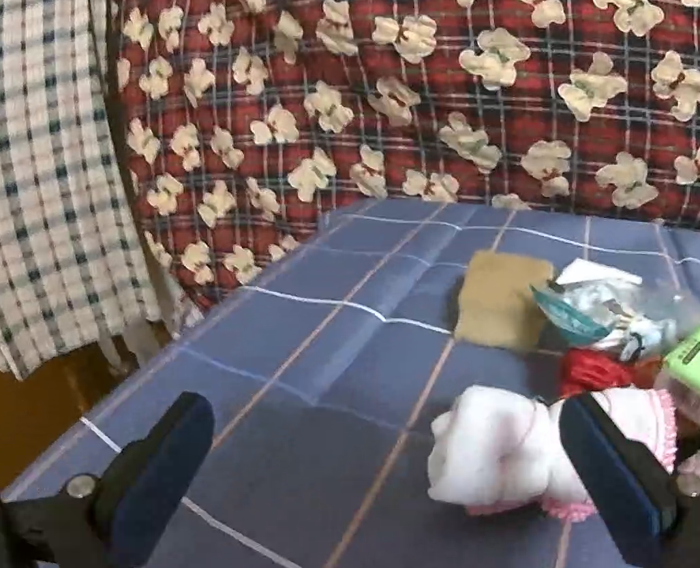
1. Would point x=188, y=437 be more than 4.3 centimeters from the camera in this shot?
yes
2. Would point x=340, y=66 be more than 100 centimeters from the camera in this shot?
no
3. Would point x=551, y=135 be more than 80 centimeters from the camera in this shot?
no
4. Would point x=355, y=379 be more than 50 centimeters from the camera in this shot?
no
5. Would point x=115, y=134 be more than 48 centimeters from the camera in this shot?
yes
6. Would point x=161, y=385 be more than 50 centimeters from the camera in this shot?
no
